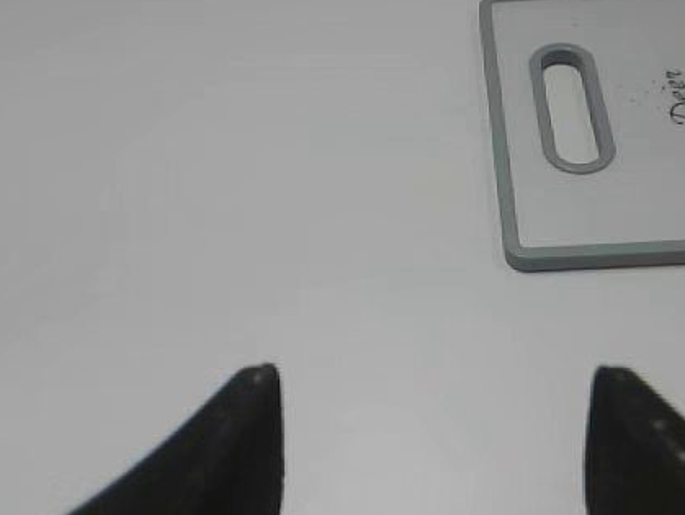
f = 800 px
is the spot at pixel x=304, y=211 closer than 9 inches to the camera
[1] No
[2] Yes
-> 1
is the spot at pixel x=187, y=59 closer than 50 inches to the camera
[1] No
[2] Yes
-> 2
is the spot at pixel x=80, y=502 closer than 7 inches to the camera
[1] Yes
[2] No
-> 2
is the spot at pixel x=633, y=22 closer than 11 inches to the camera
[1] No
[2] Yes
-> 1
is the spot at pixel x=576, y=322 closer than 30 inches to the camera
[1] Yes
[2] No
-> 1
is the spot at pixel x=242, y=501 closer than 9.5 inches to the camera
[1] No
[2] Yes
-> 2
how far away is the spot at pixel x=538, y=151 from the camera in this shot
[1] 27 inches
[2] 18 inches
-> 2
